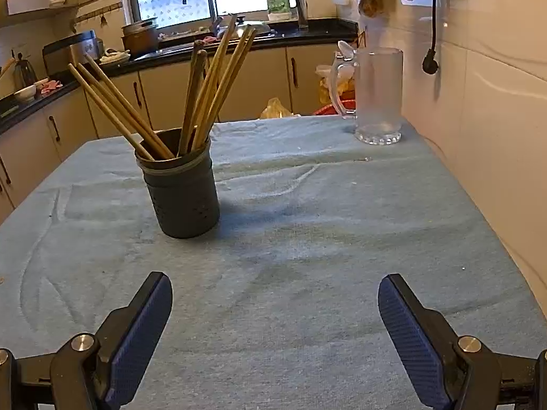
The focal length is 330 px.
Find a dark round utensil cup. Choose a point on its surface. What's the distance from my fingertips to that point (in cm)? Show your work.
Where the fingertips would meet: pixel (277, 278), depth: about 12.9 cm
Dark round utensil cup: pixel (181, 186), depth: about 31.3 cm
Ahead = object depth - fingertip depth = 31.3 - 12.9 = 18.4 cm
Right of the fingertips: about -9.3 cm
Down from the fingertips: about -4.0 cm
Distance = sqrt(ahead^2 + right^2 + down^2) = sqrt(18.4^2 + (-9.3)^2 + (-4.0)^2) = 21.0 cm
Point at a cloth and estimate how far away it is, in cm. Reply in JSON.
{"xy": [275, 396], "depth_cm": 19.0}
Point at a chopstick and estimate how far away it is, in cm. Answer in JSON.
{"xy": [94, 95], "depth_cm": 28.1}
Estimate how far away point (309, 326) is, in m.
0.24
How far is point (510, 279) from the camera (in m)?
0.24
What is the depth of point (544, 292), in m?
0.32
